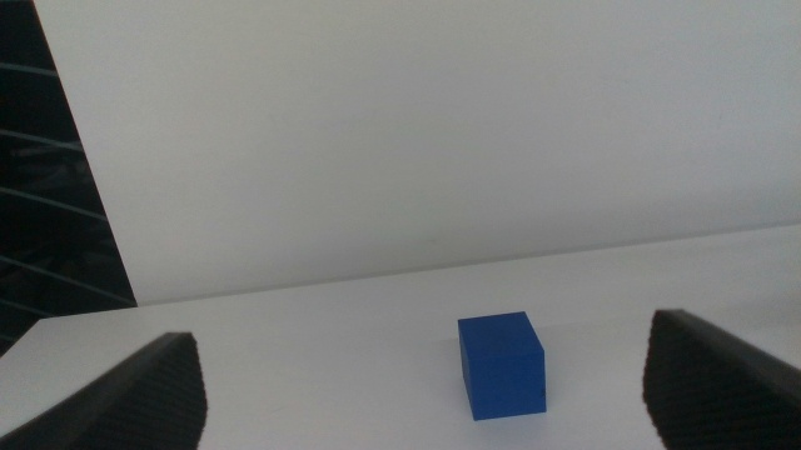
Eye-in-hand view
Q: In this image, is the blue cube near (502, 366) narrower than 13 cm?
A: Yep.
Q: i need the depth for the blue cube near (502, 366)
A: 371 mm.
